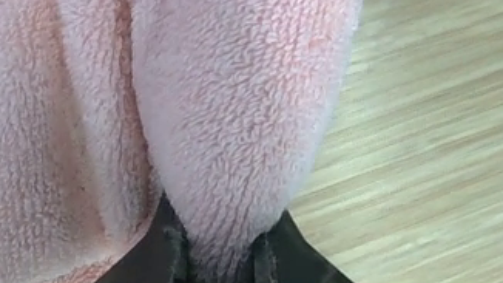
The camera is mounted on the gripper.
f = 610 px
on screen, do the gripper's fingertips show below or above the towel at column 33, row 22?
Below.
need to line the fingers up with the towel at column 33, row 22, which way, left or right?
Left.
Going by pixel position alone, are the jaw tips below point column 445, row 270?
No.
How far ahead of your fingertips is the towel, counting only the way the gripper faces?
19 millimeters.
